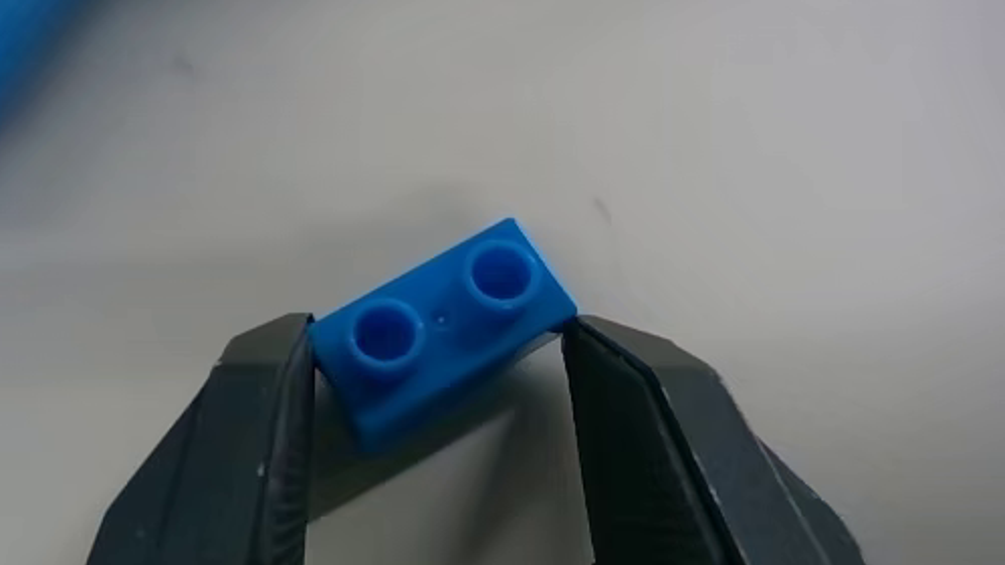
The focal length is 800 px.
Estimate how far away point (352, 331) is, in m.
0.096
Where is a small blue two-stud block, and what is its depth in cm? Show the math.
Location: (442, 327)
Opposite edges: (337, 393), (548, 265)
Size in the image = √((548 − 337)² + (393 − 265)²) = 247 px
Actual size ≈ 3.0 cm
Depth = focal length × actual size ÷ size in the image = 800 × 3.0 ÷ 247 = 9.7 cm
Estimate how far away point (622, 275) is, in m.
0.107
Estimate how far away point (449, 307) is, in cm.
9.6
